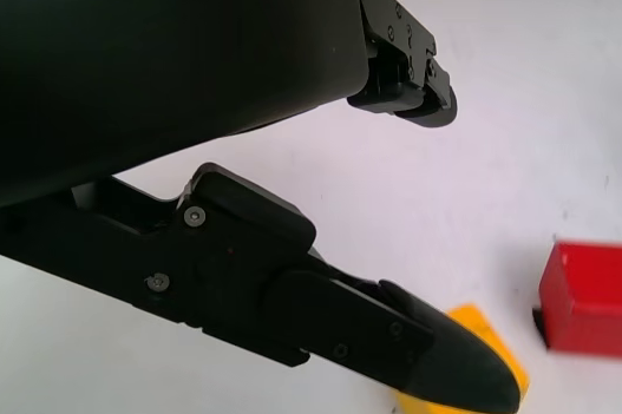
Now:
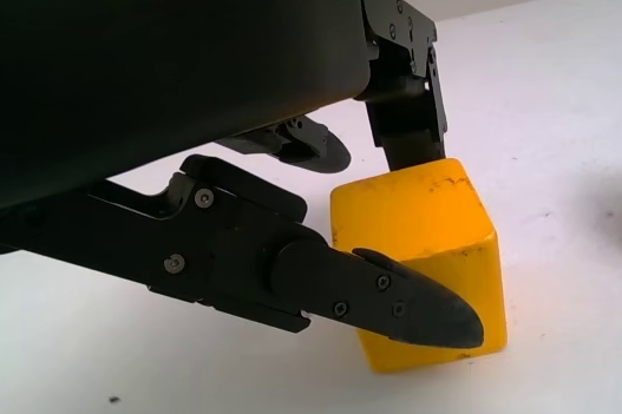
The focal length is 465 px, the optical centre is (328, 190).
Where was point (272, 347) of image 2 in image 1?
[290, 408]
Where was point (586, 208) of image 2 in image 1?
[500, 281]
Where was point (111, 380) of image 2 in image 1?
out of view
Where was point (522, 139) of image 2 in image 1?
[453, 196]
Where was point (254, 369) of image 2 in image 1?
out of view
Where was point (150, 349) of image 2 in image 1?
[187, 411]
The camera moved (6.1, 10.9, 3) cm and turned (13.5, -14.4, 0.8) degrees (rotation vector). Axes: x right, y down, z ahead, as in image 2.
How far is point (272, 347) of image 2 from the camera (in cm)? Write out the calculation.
Same point in image 1: (290, 408)
Lens distortion: small
With the camera's turn undone = (290, 408) rotated by (-13.5, 14.4, -0.8) degrees = (416, 566)
Shift in y = 566 - 347 = 219 px
Pixels from centre = 566 - 190 = 376 px
Depth = (focal length * move down - pixels from centre * move ahead) / shift = (465 * 10.9 - 376 * 3) / 219 = (5068.5 - 1128) / 219 = 3940.5 / 219 = 18.0 cm
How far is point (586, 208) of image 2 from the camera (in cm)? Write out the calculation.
Same point in image 1: (500, 281)
Lens distortion: small
With the camera's turn undone = (500, 281) rotated by (-13.5, 14.4, -0.8) degrees = (676, 423)
Shift in y = 423 - 208 = 215 px
Pixels from centre = 423 - 190 = 233 px
Depth = (focal length * move down - pixels from centre * move ahead) / shift = (465 * 10.9 - 233 * 3) / 215 = (5068.5 - 699) / 215 = 4369.5 / 215 = 20.3 cm
